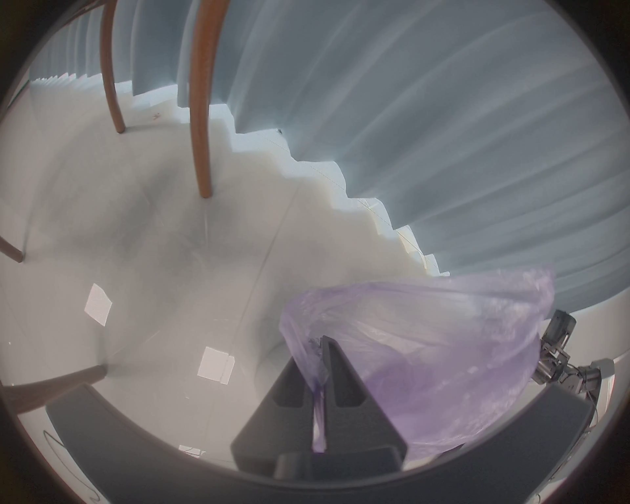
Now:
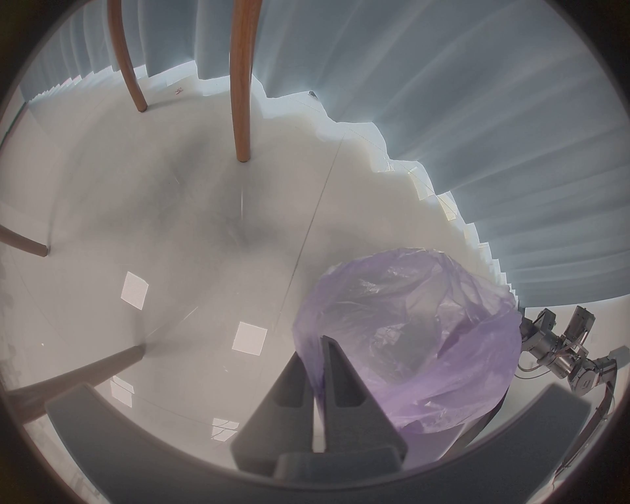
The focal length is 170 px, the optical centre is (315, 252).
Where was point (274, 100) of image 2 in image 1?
[243, 135]
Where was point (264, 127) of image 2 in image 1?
[234, 161]
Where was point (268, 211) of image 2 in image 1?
[229, 243]
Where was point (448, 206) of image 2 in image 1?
[407, 239]
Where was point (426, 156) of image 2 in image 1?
[386, 192]
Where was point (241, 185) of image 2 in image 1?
[206, 217]
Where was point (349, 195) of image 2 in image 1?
[308, 230]
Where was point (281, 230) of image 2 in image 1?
[240, 261]
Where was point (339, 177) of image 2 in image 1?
[300, 212]
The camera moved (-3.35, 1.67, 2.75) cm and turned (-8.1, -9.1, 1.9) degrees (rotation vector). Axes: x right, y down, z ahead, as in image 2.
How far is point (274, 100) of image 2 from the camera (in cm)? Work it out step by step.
Same point in image 1: (243, 135)
Lens distortion: too large to triangulate
Estimated depth ≈ 35.0 cm
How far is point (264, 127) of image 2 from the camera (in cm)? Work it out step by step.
Same point in image 1: (234, 161)
Lens distortion: too large to triangulate
Estimated depth ≈ 33.1 cm
